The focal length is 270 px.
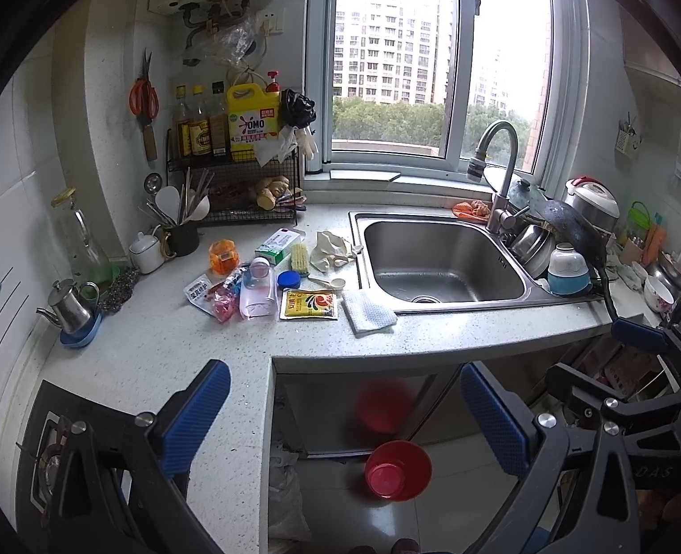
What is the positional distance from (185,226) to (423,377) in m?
0.577

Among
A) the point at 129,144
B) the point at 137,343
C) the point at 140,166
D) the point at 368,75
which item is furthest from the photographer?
the point at 368,75

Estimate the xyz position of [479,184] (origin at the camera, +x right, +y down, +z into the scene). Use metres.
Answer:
(0.481, -0.322, 0.818)

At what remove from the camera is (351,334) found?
0.405 m

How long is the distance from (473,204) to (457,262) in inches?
7.49

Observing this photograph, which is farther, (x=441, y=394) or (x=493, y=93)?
(x=493, y=93)

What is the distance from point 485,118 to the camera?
28.35 inches

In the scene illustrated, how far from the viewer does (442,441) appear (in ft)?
2.733

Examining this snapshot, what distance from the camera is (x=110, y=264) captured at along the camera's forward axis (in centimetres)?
46.5

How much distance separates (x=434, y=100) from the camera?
696 mm

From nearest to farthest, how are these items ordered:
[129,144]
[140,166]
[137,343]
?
[137,343], [129,144], [140,166]

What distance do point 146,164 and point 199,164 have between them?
143 mm

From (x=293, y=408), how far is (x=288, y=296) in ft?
0.779

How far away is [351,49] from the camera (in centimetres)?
58.2

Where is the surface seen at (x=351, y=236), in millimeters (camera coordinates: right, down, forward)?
(26, -94, 632)

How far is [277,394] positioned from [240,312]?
6.20 inches

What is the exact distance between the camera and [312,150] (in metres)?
0.611

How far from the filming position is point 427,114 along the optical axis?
72.7 cm

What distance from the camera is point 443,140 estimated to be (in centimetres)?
77.6

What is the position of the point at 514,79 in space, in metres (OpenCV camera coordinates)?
(0.600, -0.688, 0.608)

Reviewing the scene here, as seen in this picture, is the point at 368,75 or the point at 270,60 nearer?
the point at 270,60

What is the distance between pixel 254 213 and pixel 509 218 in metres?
0.665

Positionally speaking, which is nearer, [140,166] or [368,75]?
[140,166]
